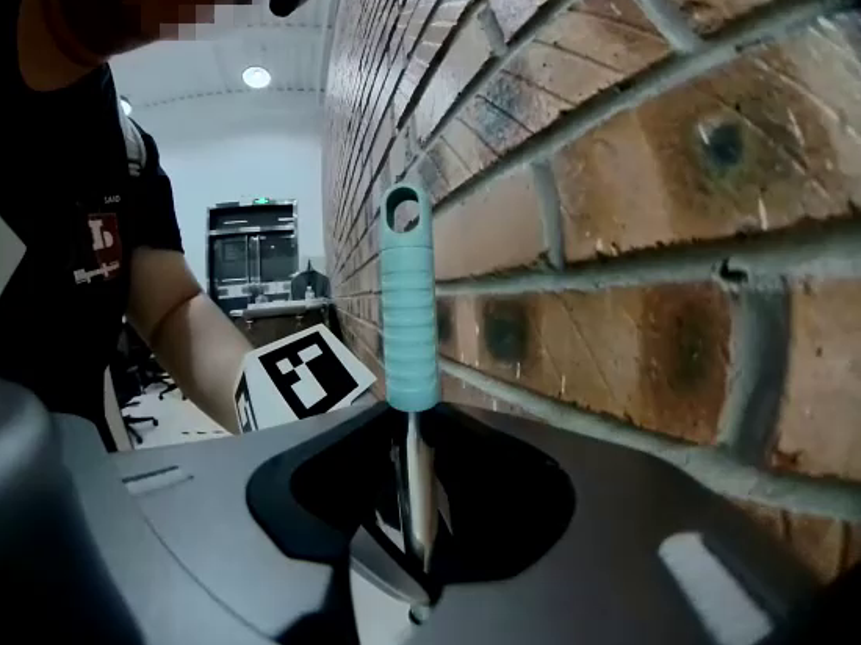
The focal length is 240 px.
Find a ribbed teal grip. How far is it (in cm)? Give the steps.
Location: (407, 254)
Endpoints: (383, 299), (434, 297)
Apparent size = sqrt((434 - 383)^2 + (299 - 297)^2) = 51 px
True size: about 2.2 cm
Distance = focal length * true size / apparent size = 240 * 2.2 / 51 = 10.4 cm
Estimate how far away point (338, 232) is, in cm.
100.4
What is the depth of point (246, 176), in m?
3.872
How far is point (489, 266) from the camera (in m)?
0.127
